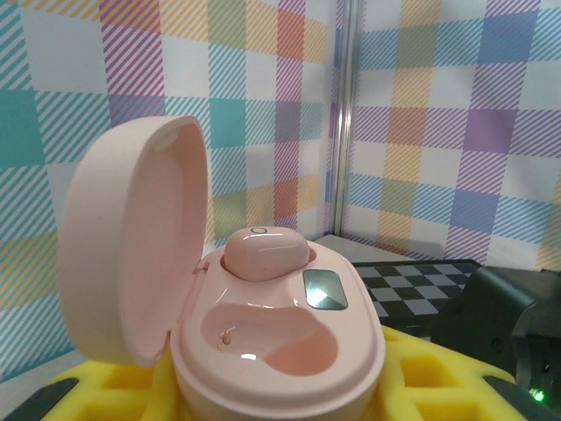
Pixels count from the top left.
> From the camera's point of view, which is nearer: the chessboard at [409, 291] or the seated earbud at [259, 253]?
seated earbud
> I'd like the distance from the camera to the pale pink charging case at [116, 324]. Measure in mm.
50
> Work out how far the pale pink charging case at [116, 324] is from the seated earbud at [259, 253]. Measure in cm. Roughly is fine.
4
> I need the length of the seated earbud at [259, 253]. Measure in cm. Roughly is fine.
2
